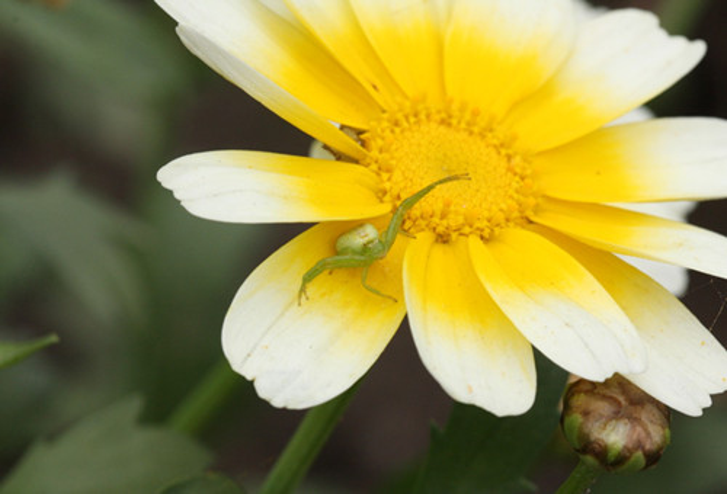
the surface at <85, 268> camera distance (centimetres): 21
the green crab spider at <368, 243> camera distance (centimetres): 15
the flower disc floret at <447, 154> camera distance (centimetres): 17
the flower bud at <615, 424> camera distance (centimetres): 15
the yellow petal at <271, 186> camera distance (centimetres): 15
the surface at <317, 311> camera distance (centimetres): 15
